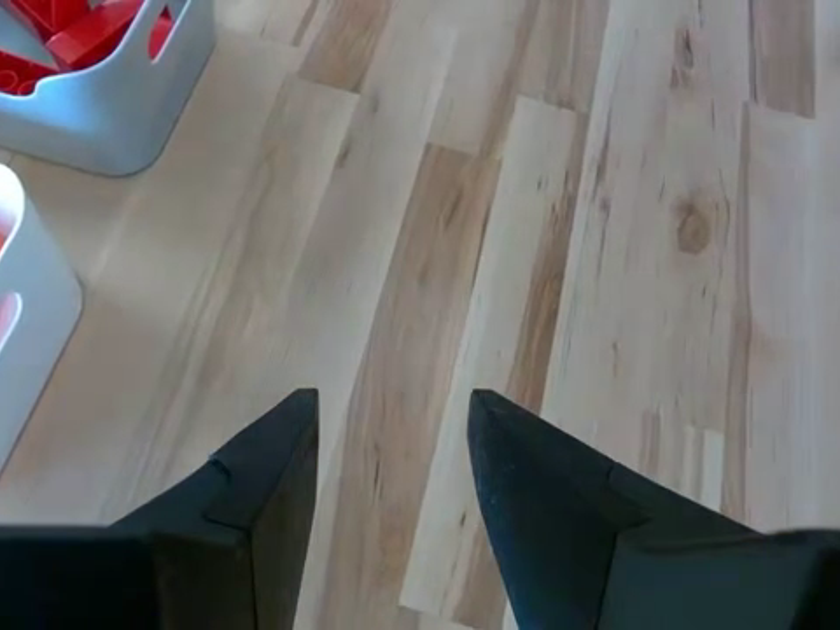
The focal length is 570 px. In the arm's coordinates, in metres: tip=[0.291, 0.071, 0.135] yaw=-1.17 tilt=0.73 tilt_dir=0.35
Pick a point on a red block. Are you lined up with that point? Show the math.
Red block: pixel (6, 72)
Where the gripper would land if lowered straight down: (360, 491)
Gap right in the image ~ -0.180 m
Gap up in the image ~ 0.198 m
Image right, in the arm's axes = (cos(yaw), sin(yaw)) = (cos(-1.17), sin(-1.17)) = (0.390, -0.921)
Image up, in the arm's axes = (-sin(yaw), cos(yaw)) = (0.921, 0.390)
Move = gap right * image right + gap up * image up = -0.180 * (0.390, -0.921) + 0.198 * (0.921, 0.390) = (0.112, 0.243) m
Target = tip + move = (0.291, 0.071) + (0.112, 0.243) = (0.403, 0.314) m
Length of the move = sqrt(0.112**2 + 0.243**2) = 0.268 m
Lined up (within 0.02 m)? 0.268 >= 0.02, so no
